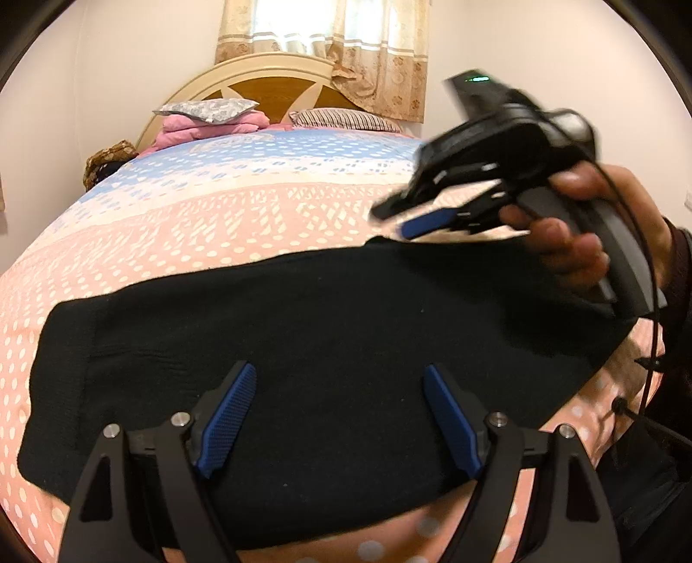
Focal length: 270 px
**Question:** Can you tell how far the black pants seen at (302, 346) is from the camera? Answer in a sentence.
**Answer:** The black pants seen at (302, 346) sits 0.118 meters from the camera.

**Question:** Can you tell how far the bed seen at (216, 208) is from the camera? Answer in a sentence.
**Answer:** The bed seen at (216, 208) sits 0.277 meters from the camera.

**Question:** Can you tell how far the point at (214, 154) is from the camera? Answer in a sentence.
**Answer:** The point at (214, 154) sits 0.581 meters from the camera.

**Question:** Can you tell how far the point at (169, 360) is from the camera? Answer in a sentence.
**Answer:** The point at (169, 360) sits 0.102 meters from the camera.

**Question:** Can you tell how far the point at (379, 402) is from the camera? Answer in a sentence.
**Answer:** The point at (379, 402) sits 0.100 meters from the camera.

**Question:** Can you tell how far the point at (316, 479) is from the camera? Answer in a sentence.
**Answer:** The point at (316, 479) sits 0.073 meters from the camera.

